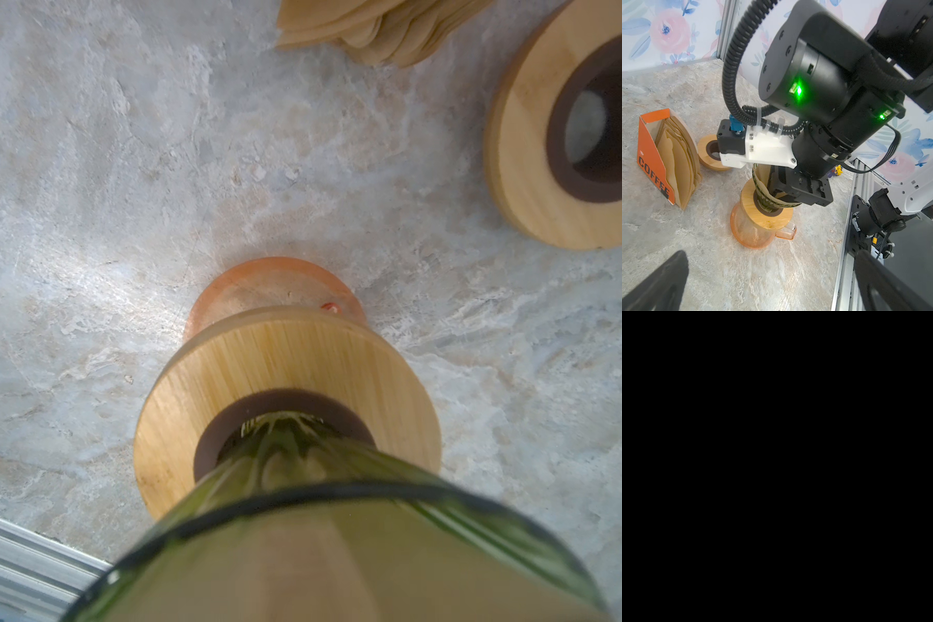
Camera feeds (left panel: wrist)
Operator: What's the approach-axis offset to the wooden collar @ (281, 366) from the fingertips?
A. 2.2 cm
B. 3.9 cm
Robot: A.
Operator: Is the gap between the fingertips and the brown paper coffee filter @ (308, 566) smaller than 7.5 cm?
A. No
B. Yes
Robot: B.
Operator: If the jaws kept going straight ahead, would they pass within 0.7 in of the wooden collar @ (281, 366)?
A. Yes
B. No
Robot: B.
